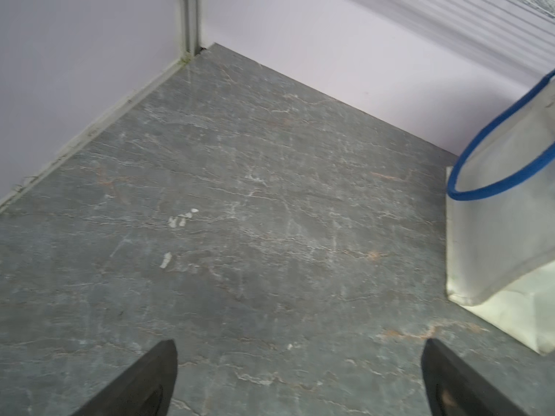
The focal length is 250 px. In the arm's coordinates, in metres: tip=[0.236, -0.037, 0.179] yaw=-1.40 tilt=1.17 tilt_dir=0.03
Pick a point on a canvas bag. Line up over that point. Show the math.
Canvas bag: at (544, 196)
Spot straight below the gripper: (236, 396)
Gap right in the image ≈ 0.302 m
Gap up in the image ≈ 0.168 m
Image right, in the arm's axes = (cos(yaw), sin(yaw)) = (cos(-1.40), sin(-1.40)) = (0.170, -0.985)
Image up, in the arm's axes = (-sin(yaw), cos(yaw)) = (0.985, 0.170)
Move = gap right × image right + gap up × image up = 0.302 × (0.170, -0.985) + 0.168 × (0.985, 0.170) = (0.217, -0.269) m
New position = tip + move = (0.236, -0.037) + (0.217, -0.269) = (0.453, -0.306) m
Length of the move = √(0.217² + (-0.269)²) = 0.346 m
Lined up to begin with (within 0.02 m)? 0.346 ≥ 0.02, so no
